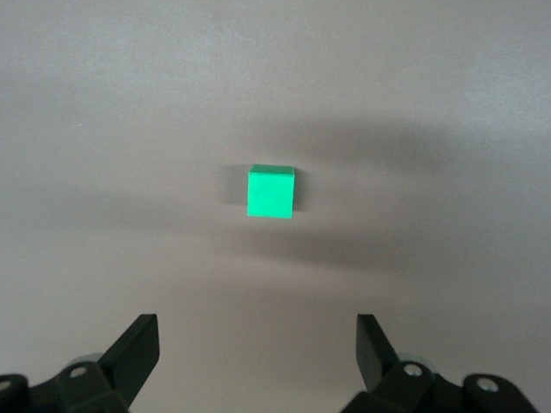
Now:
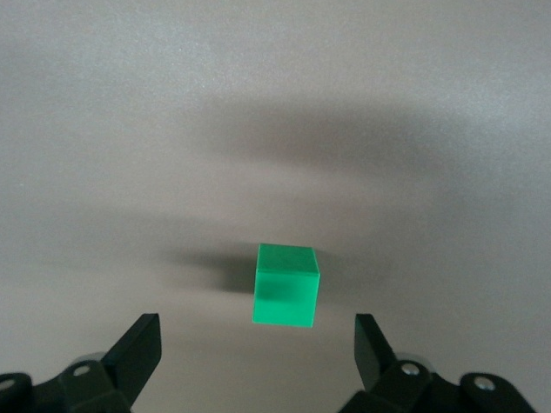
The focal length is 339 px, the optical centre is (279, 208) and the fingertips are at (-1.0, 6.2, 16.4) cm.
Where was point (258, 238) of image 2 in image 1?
[252, 160]
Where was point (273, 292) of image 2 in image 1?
[261, 191]
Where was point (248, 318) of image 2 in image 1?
[243, 218]
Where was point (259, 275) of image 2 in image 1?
[251, 177]
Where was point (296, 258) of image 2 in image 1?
[279, 169]
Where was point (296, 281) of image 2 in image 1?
[277, 181]
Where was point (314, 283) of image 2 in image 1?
[290, 181]
